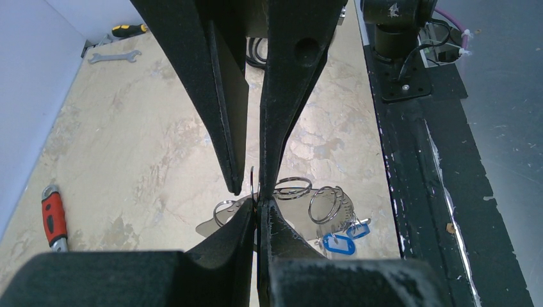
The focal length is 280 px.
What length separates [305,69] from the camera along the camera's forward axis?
0.084m

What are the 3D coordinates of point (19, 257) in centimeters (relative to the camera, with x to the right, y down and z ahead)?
(-46.1, 18.3, 49.1)

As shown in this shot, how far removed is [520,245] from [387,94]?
0.246 m

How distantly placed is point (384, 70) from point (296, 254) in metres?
0.429

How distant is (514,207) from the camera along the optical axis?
31.0cm

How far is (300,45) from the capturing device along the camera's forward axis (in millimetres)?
80

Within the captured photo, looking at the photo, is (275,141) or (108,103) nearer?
(275,141)

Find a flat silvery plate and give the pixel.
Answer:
(207, 228)

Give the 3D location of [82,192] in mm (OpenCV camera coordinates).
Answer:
(-367, 70, 518)

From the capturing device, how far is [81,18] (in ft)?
2.418

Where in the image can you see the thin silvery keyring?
(255, 184)

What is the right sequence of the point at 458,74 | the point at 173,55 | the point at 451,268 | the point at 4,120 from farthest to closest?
the point at 4,120, the point at 458,74, the point at 451,268, the point at 173,55

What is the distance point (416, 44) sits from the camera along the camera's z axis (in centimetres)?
40.8

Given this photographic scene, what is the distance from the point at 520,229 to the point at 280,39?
14.40 inches

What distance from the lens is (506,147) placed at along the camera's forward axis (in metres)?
0.339

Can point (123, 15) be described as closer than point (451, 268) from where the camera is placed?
No

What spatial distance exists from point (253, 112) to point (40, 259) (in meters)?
0.462

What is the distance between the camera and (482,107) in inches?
14.54

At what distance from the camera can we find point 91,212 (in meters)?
0.490
